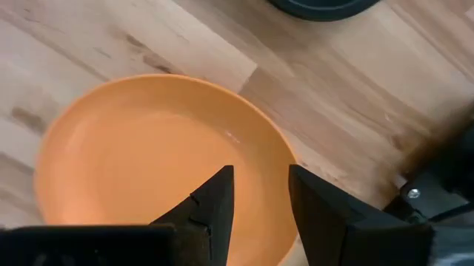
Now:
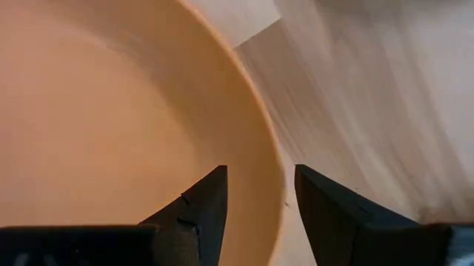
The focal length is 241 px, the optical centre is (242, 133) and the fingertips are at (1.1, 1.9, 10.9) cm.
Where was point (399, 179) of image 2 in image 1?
[368, 124]
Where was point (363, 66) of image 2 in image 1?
[313, 70]
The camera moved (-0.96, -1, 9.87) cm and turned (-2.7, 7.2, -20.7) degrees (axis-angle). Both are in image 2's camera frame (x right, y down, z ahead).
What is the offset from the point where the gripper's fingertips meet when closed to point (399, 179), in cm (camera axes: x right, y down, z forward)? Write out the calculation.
Same point in image 1: (368, 124)
Lens distortion: small
Corrected for the turn = (368, 124) rotated by (2.7, -7.2, 20.7) degrees = (329, 151)
Shift in x = 329 - 399 = -70 px
Pixels from centre = 329 - 242 = 87 px
Depth = (focal length * move right - pixels from centre * move ahead) / shift = (241 * (-0.96) - 87 * 9.87) / (-70) = (-231.36 - 858.69) / (-70) = -1090.05 / (-70) = 15.6 cm
Right of the camera ≈ 10.3 cm
Down from the camera ≈ 3.1 cm
From the fingertips = (right, down, depth) - fingertips = (10.3, 3.1, 15.6) - (1.1, 1.9, 10.9) = (9.2, 1.2, 4.7) cm
Would the fingertips close on that exact spot? no
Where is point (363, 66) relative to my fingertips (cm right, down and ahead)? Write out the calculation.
Same point in image 1: (313, 70)
Lens distortion: small
Corrected for the turn = (313, 70) rotated by (2.7, -7.2, 20.7) degrees = (301, 84)
Shift in x = 301 - 363 = -62 px
Pixels from centre = 301 - 242 = 59 px
Depth = (focal length * move right - pixels from centre * move ahead) / shift = (241 * (-0.96) - 59 * 9.87) / (-62) = (-231.36 - 582.33) / (-62) = -813.69 / (-62) = 13.1 cm
Right of the camera = (x - centre x) * depth / focal length = (363 - 242) * 13.1 / 241 = 6.6 cm
Down from the camera = (y - centre y) * depth / focal length = (66 - 133) * 13.1 / 241 = -3.6 cm
From the fingertips = (right, down, depth) - fingertips = (6.6, -3.6, 13.1) - (1.1, 1.9, 10.9) = (5.5, -5.5, 2.2) cm
Would the fingertips close on that exact spot? no
